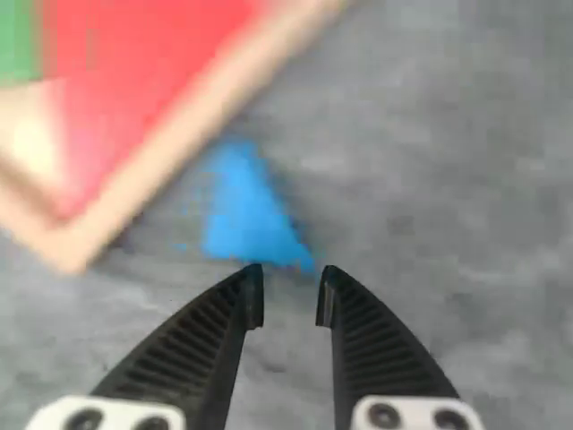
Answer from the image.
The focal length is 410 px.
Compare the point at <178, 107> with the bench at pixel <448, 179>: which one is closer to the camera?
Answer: the point at <178, 107>
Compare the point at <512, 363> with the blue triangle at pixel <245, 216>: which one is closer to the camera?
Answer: the blue triangle at pixel <245, 216>
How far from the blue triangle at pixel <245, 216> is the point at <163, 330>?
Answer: 42 millimeters
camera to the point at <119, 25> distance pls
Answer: 100 millimeters
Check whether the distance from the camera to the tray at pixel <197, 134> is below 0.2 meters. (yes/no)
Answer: yes
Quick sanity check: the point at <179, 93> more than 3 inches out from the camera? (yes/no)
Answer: yes
